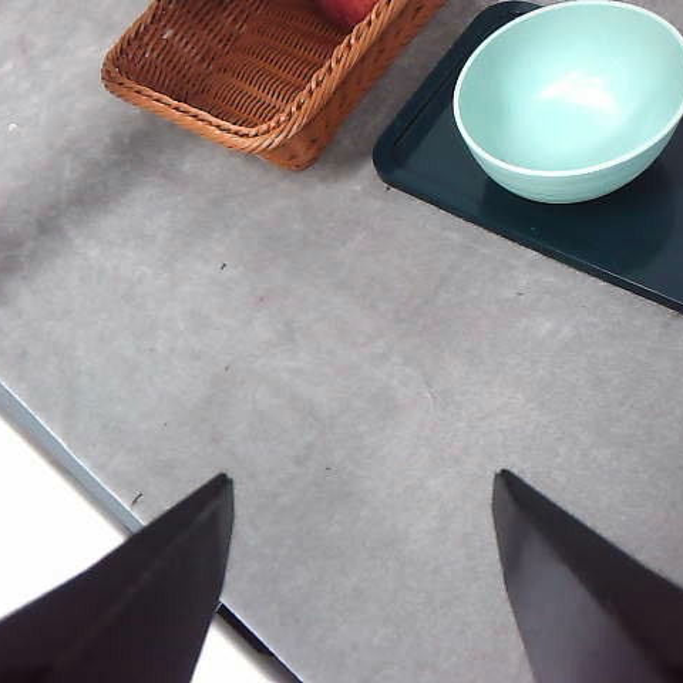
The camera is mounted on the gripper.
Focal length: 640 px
1. If the camera wanted to lean toward the pale green bowl at pixel (574, 93), which way would it lean, left or right?
A: left
B: right
B: right
2. To blur out the part of the pale green bowl at pixel (574, 93) for privacy, which half of the image should I blur, left or right?
A: left
B: right
B: right
